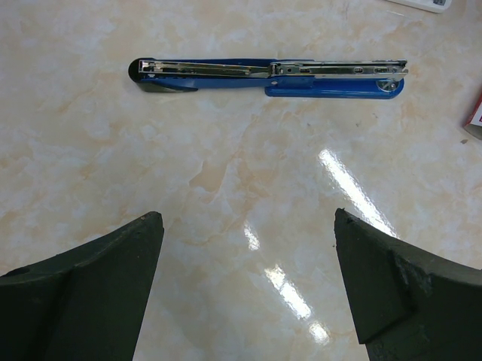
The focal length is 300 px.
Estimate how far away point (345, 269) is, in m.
0.130
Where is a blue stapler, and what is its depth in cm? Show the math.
Pixel: (377, 79)
Edge pixels: (130, 76), (403, 79)
Size in the image = √((403 − 130)² + (79 − 76)²) = 273 px
Real size ≈ 27.8 cm
Distance = focal length × real size ÷ size in the image = 300 × 27.8 ÷ 273 = 30.5 cm
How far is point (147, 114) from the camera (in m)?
0.308
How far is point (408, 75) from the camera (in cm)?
33.0
